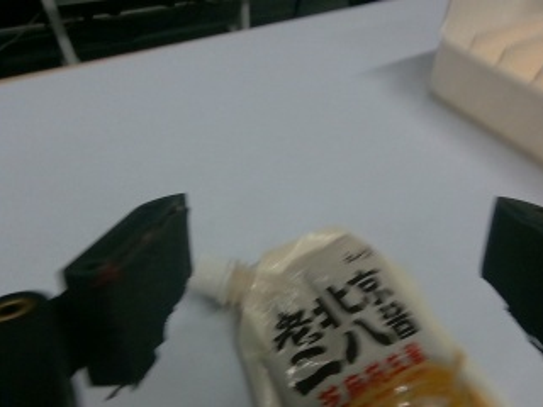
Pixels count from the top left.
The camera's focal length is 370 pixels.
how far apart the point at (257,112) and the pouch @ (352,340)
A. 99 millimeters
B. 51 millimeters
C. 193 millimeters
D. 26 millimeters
C

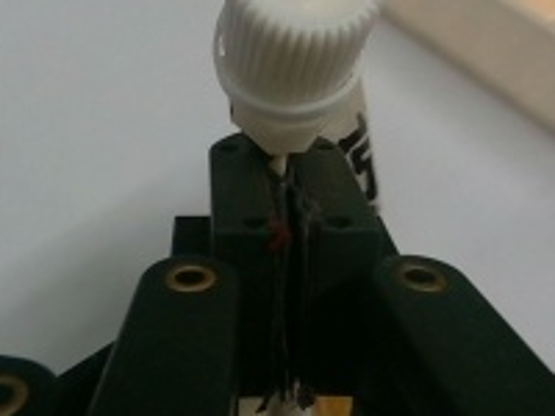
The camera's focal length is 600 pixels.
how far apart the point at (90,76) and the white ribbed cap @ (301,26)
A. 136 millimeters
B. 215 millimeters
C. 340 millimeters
B

